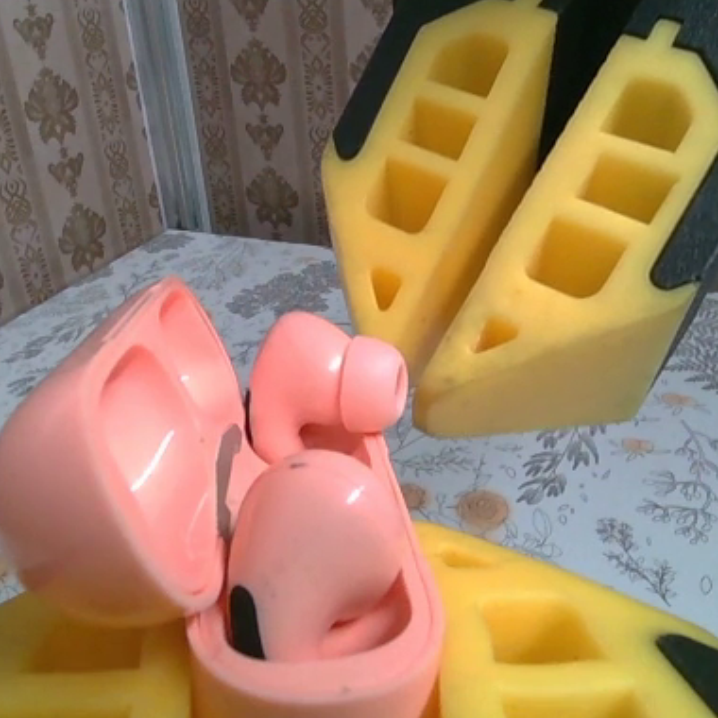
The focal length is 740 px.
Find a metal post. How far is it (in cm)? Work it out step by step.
Location: (150, 25)
Edge pixels: (131, 37), (181, 29)
Span in the image = sqrt((181 - 131)^2 + (37 - 29)^2) = 51 px
True span ≈ 5.5 cm
Distance from the camera = focal length * true span / span in the image = 740 * 5.5 / 51 = 79.8 cm
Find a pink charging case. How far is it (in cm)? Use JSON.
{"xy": [310, 667], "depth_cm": 5.6}
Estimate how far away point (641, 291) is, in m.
0.095
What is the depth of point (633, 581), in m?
0.336
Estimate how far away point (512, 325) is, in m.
0.101
